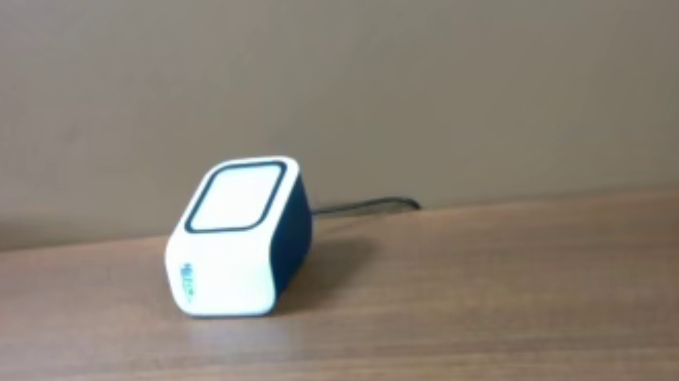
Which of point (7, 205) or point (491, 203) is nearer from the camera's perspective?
point (491, 203)

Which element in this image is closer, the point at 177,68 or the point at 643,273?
the point at 643,273

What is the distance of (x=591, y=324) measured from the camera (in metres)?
0.414

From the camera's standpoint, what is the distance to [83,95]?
0.687 metres

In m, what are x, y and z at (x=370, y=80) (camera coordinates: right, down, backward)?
(0.030, -0.098, -0.606)

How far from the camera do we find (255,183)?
0.566 m

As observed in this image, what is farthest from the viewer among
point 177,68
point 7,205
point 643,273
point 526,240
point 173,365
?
point 7,205

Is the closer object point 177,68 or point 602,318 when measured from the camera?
point 602,318

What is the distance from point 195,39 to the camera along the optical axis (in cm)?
63.2

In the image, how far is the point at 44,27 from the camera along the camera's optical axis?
0.666m

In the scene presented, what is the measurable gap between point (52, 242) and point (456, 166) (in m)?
0.453

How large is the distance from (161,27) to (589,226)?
418 millimetres

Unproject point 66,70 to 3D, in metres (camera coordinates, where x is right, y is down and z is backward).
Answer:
(-0.251, -0.112, -0.679)

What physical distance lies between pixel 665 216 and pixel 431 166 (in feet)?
0.706

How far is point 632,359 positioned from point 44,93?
0.591 metres

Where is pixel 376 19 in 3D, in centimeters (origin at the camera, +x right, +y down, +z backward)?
(3.4, -14.6, -58.1)

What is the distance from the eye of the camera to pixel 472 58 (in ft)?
1.881

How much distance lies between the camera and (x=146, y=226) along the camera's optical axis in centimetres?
73.6

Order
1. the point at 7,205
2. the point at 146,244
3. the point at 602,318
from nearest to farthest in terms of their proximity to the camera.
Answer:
the point at 602,318, the point at 146,244, the point at 7,205

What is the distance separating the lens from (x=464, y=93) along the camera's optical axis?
58.7cm

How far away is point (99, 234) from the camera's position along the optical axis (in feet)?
2.481

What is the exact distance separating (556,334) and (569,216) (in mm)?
176

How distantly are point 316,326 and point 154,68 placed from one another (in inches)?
12.11
